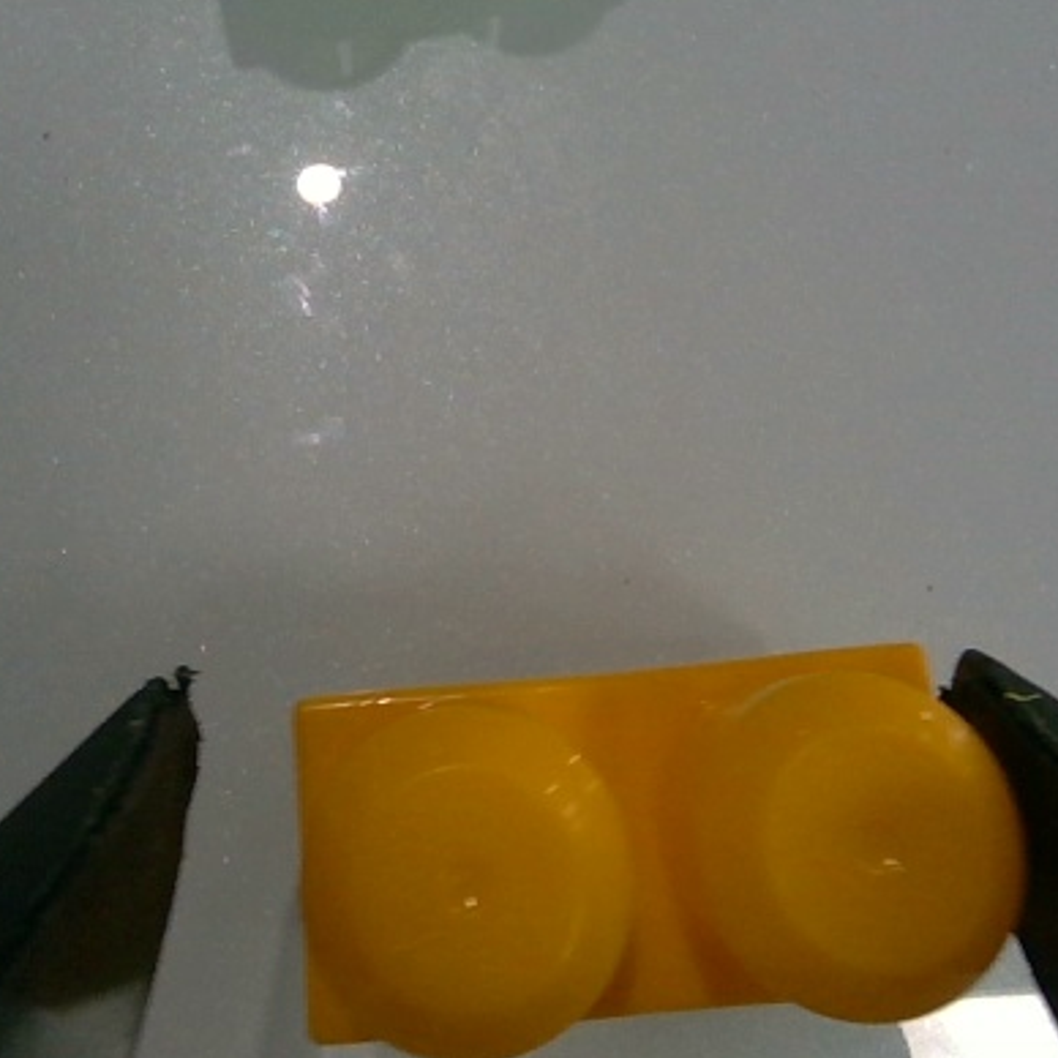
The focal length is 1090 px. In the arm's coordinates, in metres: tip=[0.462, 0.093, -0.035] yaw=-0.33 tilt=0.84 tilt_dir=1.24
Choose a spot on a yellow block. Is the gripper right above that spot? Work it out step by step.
Yellow block: pixel (644, 841)
Going straight down, the gripper lands at: (534, 661)
Error right in the picture ≈ 0.009 m
Error up in the picture ≈ -0.015 m
Picture right, in the arm's axes = (cos(yaw), sin(yaw)) = (cos(-0.33), sin(-0.33)) = (0.946, -0.324)
Picture up, in the arm's axes = (-sin(yaw), cos(yaw)) = (0.324, 0.946)
Move = error right × picture right + error up × picture up = 0.009 × (0.946, -0.324) + (-0.015) × (0.324, 0.946) = (0.004, -0.017) m
Target = tip + move = (0.462, 0.093) + (0.004, -0.017) = (0.466, 0.076) m
Length of the move = √(0.004² + (-0.017)²) = 0.017 m
Lined up (within 0.02 m)? 0.017 < 0.02, so yes
